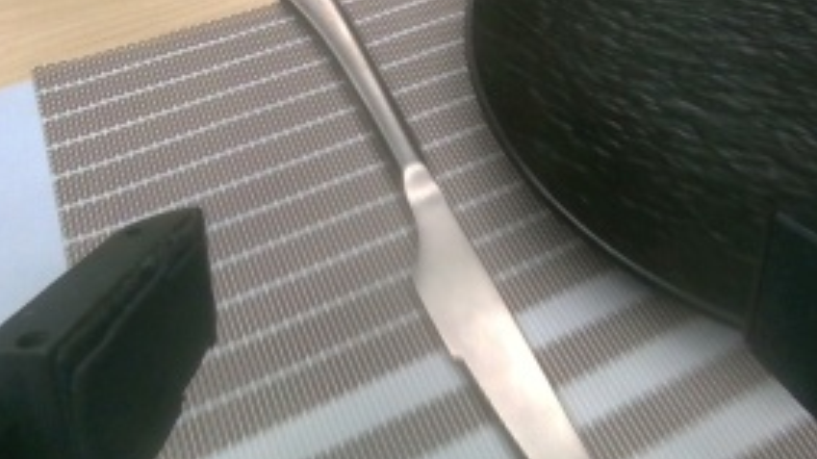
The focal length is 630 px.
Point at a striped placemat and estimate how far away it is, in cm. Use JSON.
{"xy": [336, 443], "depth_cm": 15.6}
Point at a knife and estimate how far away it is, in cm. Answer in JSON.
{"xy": [472, 318], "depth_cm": 17.1}
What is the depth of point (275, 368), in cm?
16.5
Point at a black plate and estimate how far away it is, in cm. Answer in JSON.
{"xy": [749, 18], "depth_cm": 22.1}
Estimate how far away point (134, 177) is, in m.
0.197
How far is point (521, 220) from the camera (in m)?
0.190
